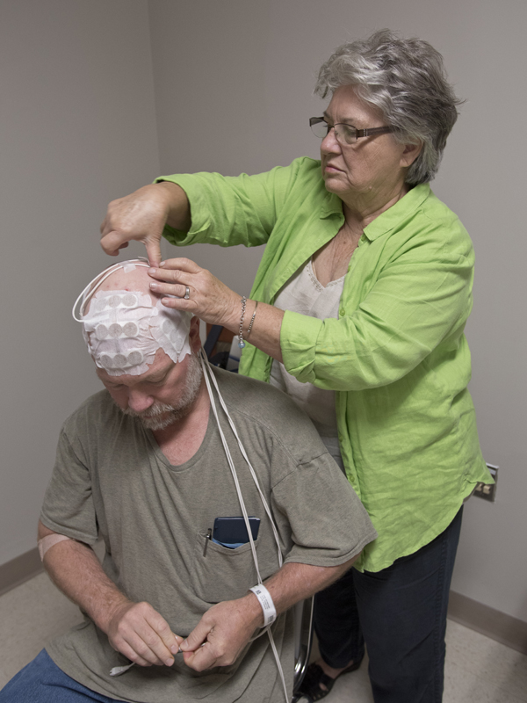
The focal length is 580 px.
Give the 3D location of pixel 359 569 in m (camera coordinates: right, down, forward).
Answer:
(0.22, 0.50, 1.34)

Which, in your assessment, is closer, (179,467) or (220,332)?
(179,467)

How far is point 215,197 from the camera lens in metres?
1.42

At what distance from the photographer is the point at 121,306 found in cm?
105

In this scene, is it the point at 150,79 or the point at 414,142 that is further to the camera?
the point at 150,79

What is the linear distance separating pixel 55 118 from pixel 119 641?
1.86 m

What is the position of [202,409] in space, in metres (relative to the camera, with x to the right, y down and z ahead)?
(-0.13, 0.12, 1.26)

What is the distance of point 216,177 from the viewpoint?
1.44m

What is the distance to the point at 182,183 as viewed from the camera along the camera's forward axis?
1.33 m

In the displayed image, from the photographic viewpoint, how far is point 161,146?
8.70 feet

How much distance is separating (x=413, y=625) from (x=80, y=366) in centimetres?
172

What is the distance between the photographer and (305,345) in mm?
1089

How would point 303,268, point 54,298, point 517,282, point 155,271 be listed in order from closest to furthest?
point 155,271, point 303,268, point 517,282, point 54,298

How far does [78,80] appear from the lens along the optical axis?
88.6 inches

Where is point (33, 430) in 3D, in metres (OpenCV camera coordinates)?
(-0.95, 0.32, 2.41)

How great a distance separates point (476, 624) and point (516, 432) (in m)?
0.82

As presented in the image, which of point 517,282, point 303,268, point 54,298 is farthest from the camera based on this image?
point 54,298

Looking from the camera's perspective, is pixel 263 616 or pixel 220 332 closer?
pixel 263 616

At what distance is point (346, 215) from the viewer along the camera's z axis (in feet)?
4.61

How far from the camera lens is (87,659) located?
126cm

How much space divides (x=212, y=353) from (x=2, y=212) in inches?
35.7

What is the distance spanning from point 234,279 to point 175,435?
1.38m

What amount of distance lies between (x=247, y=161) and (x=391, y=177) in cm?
118
